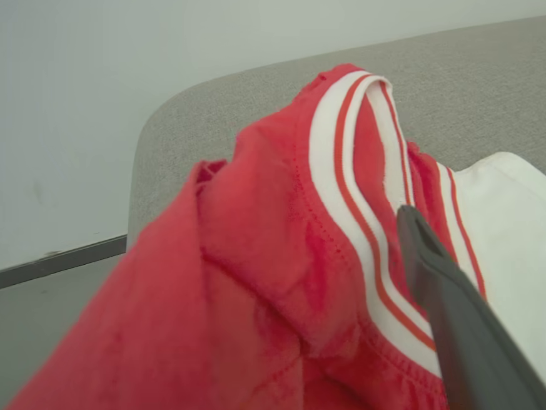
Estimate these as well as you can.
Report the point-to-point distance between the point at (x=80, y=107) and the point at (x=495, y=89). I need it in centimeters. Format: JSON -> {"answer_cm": 46.1}
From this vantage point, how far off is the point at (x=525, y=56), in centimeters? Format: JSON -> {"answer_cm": 26.0}
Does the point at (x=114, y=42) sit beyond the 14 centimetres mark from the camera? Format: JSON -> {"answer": true}
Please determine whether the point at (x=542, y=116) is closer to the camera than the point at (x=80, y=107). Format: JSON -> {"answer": true}
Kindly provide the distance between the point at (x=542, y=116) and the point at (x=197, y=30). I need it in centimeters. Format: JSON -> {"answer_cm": 34.8}
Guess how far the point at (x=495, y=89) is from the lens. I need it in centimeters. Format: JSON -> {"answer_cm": 23.9}
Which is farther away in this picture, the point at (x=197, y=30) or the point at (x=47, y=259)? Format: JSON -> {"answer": "point at (x=47, y=259)"}
